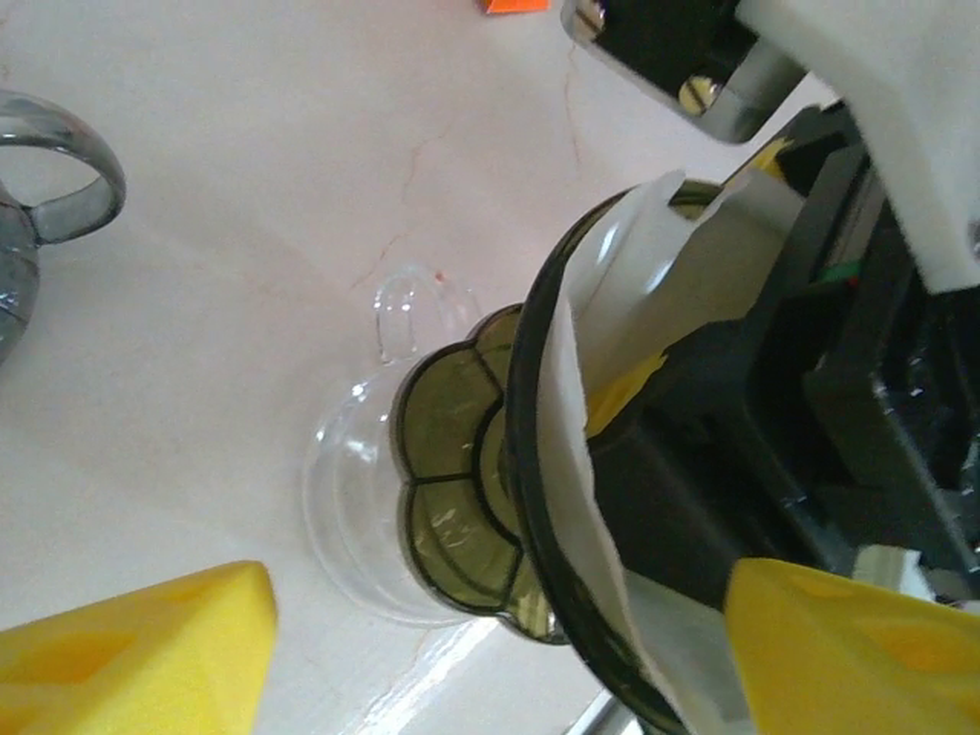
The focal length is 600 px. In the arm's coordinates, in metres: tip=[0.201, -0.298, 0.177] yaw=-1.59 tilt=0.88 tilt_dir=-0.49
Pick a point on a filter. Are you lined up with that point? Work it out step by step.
Filter: at (570, 444)
Going straight down, the gripper lands at: (500, 590)
Gap right in the picture ~ 0.005 m
Gap up in the picture ~ 0.021 m
Picture right, in the arm's axes = (cos(yaw), sin(yaw)) = (cos(-1.59), sin(-1.59)) = (-0.019, -1.000)
Picture up, in the arm's axes = (-sin(yaw), cos(yaw)) = (1.000, -0.019)
Move = gap right * picture right + gap up * picture up = 0.005 * (-0.019, -1.000) + 0.021 * (1.000, -0.019) = (0.021, -0.005) m
Goal = tip + move = (0.201, -0.298) + (0.021, -0.005) = (0.222, -0.303) m
Distance to move = sqrt(0.021**2 + (-0.005)**2) = 0.022 m
Lined up (within 0.02 m)? 0.022 >= 0.02, so no
